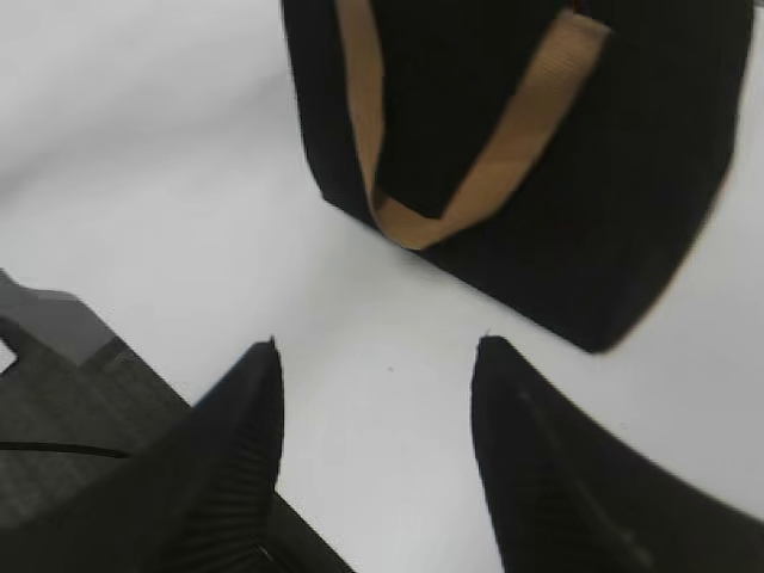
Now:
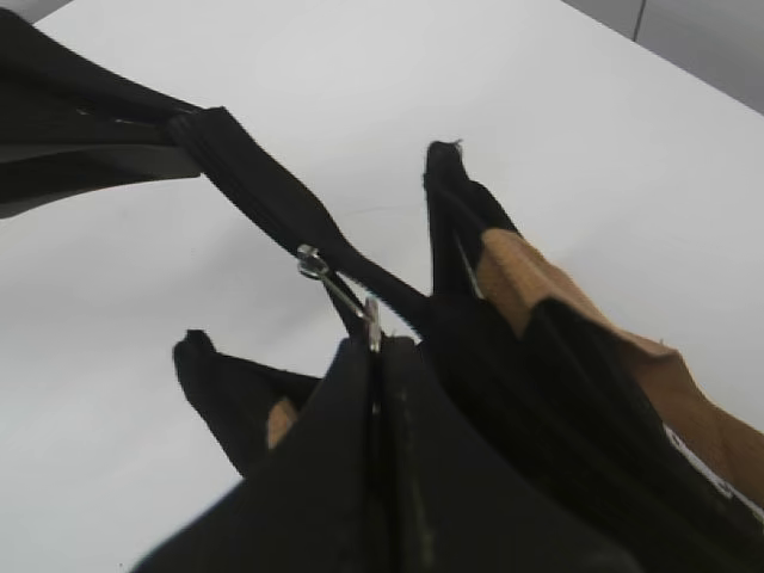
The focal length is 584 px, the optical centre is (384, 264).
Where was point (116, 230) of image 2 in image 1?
[168, 87]
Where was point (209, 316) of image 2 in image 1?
[252, 120]
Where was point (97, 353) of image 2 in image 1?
[174, 153]
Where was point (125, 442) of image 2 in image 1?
[209, 193]
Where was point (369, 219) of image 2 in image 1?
hidden
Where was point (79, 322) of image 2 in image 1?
[154, 140]
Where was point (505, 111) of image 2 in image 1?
out of view
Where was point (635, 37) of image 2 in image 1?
out of view
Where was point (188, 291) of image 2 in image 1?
[232, 110]
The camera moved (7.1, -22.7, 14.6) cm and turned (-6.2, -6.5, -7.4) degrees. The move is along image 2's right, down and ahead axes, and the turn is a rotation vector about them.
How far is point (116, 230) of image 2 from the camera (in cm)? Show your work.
Match in image 1: (168, 87)
Lens distortion: small
Without the rotation = (168, 87) rotated by (6.2, 6.5, 7.4) degrees = (262, 0)
Disparity in y = 0 - 230 = -230 px
Pixels from centre = 0 - 264 = -264 px
Depth = (focal length · move down - pixels from centre · move ahead) / disparity = (584 · (-22.7) - (-264) · 14.6) / (-230) = (-13256.8 - (-3854.4)) / (-230) = -9402.4 / (-230) = 40.9 cm
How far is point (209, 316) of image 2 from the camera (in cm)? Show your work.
Match in image 1: (252, 120)
Lens distortion: small
Without the rotation = (252, 120) rotated by (6.2, 6.5, 7.4) degrees = (341, 42)
Disparity in y = 42 - 316 = -274 px
Pixels from centre = 42 - 264 = -222 px
Depth = (focal length · move down - pixels from centre · move ahead) / disparity = (584 · (-22.7) - (-222) · 14.6) / (-274) = (-13256.8 - (-3241.2)) / (-274) = -10015.6 / (-274) = 36.6 cm
